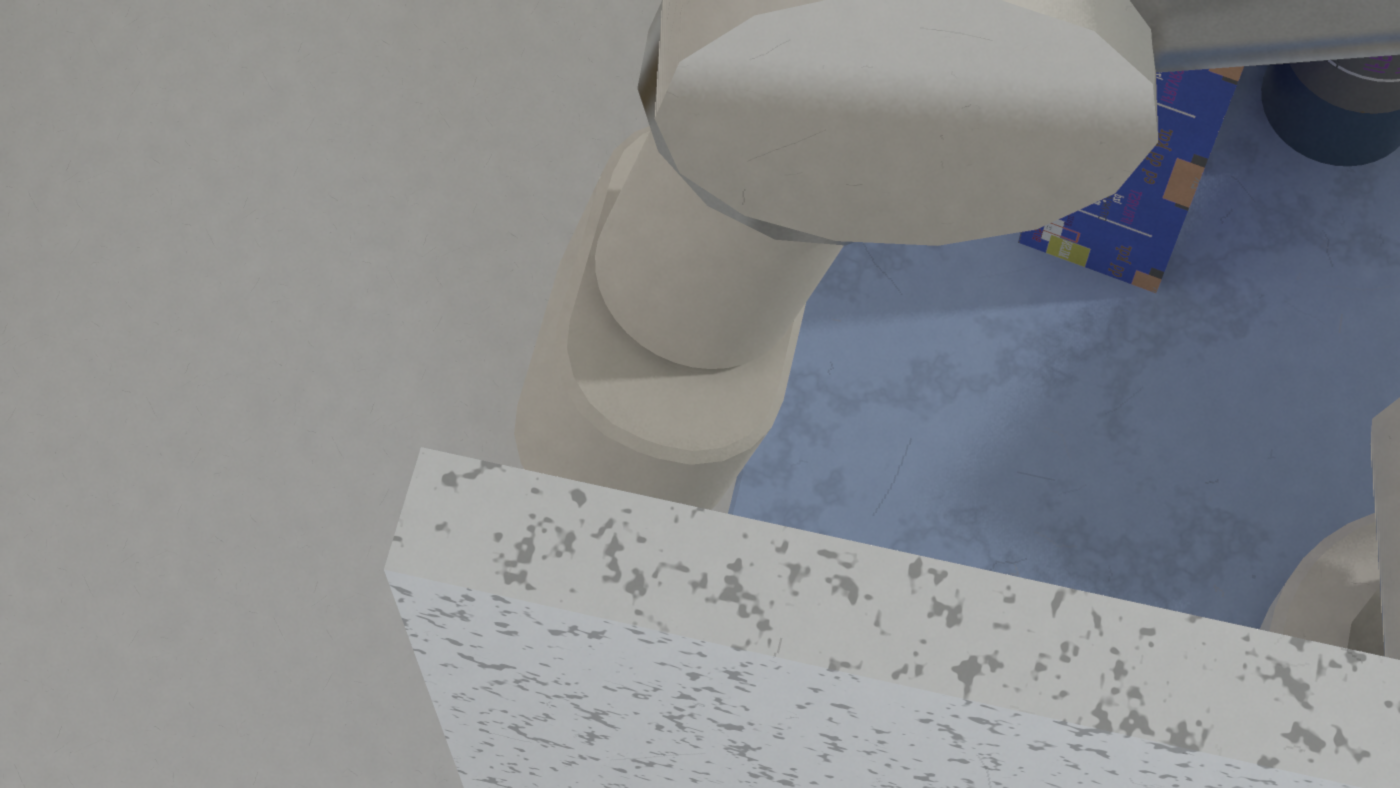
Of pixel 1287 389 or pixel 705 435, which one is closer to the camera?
pixel 705 435

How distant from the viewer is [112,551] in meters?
1.814

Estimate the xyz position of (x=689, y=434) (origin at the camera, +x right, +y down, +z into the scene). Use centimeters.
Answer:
(-0.2, 1.0, 56.8)

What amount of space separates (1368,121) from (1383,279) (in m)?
0.060

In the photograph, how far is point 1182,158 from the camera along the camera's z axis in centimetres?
81.1

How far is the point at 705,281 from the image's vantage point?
0.540 meters

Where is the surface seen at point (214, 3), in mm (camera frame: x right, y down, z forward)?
(-407, -327, 2011)

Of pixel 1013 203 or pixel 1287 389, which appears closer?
pixel 1013 203

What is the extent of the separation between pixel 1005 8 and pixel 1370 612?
0.435 metres

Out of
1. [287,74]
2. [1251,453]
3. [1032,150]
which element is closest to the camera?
[1032,150]

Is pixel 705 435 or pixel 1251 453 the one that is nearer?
pixel 705 435

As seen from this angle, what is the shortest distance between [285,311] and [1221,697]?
1.605m

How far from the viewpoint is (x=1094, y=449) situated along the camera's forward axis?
873 mm

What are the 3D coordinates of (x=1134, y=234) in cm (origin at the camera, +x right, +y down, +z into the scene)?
(15.7, -5.8, 86.7)

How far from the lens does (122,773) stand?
174.5 centimetres

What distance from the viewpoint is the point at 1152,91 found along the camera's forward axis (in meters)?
0.424

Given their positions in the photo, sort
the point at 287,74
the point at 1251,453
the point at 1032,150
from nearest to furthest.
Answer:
the point at 1032,150, the point at 1251,453, the point at 287,74

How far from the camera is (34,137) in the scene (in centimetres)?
195.9

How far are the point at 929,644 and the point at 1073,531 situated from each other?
52.3cm

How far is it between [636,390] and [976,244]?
36.3cm

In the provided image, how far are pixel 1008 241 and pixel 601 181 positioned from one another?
34.3cm

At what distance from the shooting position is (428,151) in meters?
1.953

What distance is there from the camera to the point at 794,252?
0.527 m
